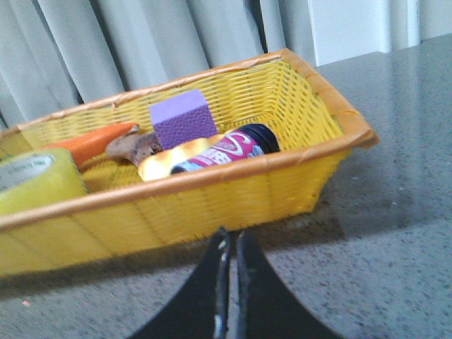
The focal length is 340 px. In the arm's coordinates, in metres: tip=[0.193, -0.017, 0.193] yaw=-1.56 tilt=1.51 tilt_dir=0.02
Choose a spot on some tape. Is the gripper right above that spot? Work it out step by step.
Tape: pixel (35, 180)
Where the gripper would land: below the picture
Error right in the picture ≈ -0.175 m
Error up in the picture ≈ 0.177 m
Picture right, in the arm's axes = (cos(yaw), sin(yaw)) = (cos(-1.56), sin(-1.56)) = (0.011, -1.000)
Picture up, in the arm's axes = (-sin(yaw), cos(yaw)) = (1.000, 0.011)
Move = error right × picture right + error up × picture up = -0.175 × (0.011, -1.000) + 0.177 × (1.000, 0.011) = (0.175, 0.177) m
New position = tip + move = (0.193, -0.017) + (0.175, 0.177) = (0.368, 0.160) m
Distance to move = √(0.175² + 0.177²) = 0.249 m
Lined up (within 0.02 m)? 0.249 ≥ 0.02, so no
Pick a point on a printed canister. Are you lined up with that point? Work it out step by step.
Printed canister: pixel (212, 155)
Where the gripper would land: below the picture
Error right in the picture ≈ -0.015 m
Error up in the picture ≈ 0.136 m
Picture right, in the arm's axes = (cos(yaw), sin(yaw)) = (cos(-1.56), sin(-1.56)) = (0.011, -1.000)
Picture up, in the arm's axes = (-sin(yaw), cos(yaw)) = (1.000, 0.011)
Move = error right × picture right + error up × picture up = -0.015 × (0.011, -1.000) + 0.136 × (1.000, 0.011) = (0.136, 0.016) m
New position = tip + move = (0.193, -0.017) + (0.136, 0.016) = (0.329, -0.001) m
Distance to move = √(0.136² + 0.016²) = 0.137 m
Lined up (within 0.02 m)? 0.137 ≥ 0.02, so no
